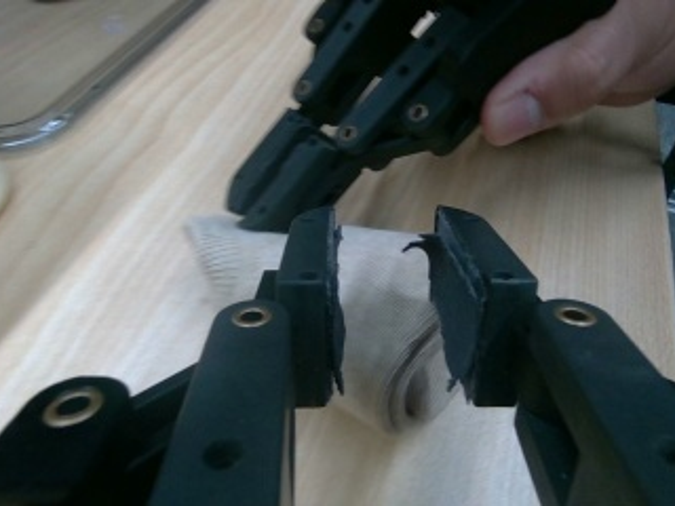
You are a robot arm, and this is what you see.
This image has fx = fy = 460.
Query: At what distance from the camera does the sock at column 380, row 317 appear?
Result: 4.2 inches
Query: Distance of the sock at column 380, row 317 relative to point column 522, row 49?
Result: 3.1 inches
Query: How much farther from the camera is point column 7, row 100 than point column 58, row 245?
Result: 2.1 inches
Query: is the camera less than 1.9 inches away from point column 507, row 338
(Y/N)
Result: N
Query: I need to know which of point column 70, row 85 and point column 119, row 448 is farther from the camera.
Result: point column 70, row 85
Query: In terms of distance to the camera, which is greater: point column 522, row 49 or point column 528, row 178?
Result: point column 528, row 178
